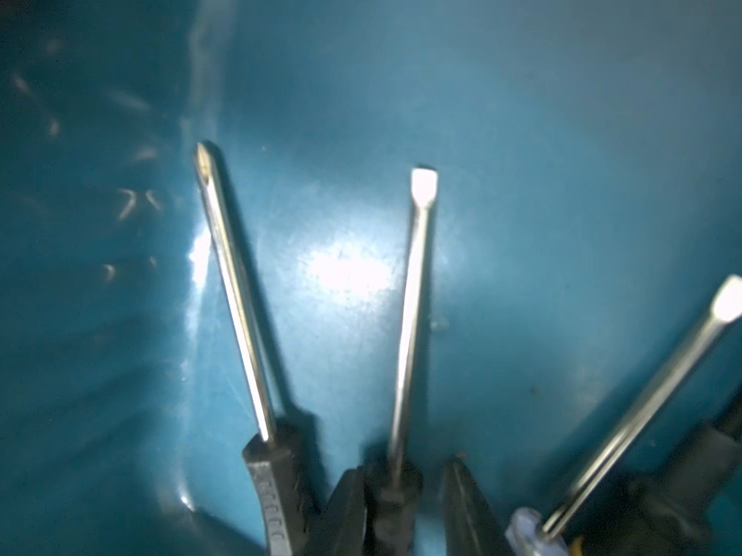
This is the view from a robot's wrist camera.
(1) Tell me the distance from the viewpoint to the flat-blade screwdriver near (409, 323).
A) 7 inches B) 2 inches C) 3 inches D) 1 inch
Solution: C
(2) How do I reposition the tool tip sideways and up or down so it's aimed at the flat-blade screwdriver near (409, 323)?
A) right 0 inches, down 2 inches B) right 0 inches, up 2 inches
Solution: B
